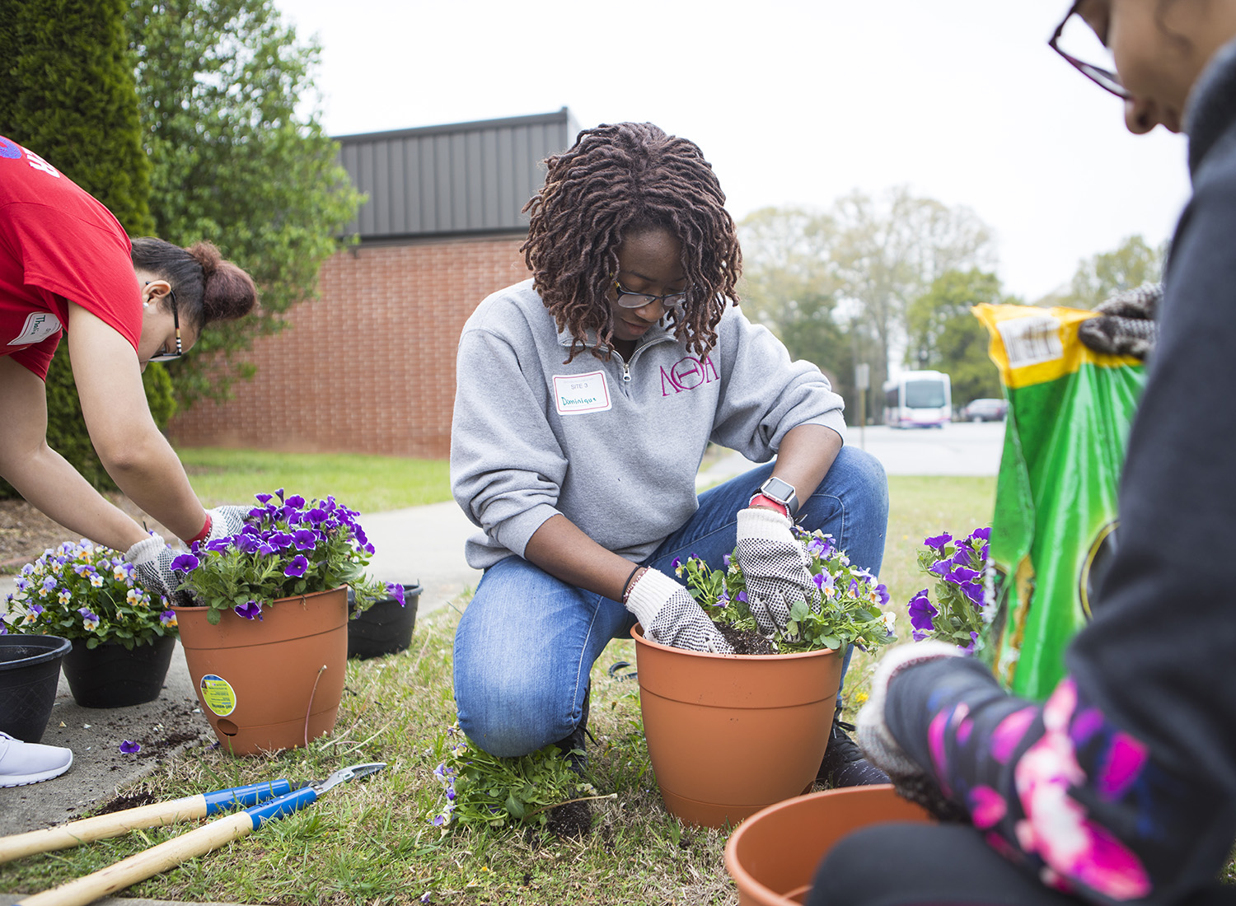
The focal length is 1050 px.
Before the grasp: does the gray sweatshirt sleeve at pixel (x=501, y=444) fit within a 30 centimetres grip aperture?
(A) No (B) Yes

B

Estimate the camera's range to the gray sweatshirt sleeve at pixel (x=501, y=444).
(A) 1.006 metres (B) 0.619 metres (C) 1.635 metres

C

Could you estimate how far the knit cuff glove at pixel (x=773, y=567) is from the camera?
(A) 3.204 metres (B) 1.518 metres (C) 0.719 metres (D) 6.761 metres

B

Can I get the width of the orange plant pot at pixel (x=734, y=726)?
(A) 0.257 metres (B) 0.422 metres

A

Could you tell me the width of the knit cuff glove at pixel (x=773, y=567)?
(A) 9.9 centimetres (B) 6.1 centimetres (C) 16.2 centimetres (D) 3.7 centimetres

A

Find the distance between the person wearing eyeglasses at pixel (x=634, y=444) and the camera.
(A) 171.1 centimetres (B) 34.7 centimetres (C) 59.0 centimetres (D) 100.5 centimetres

A

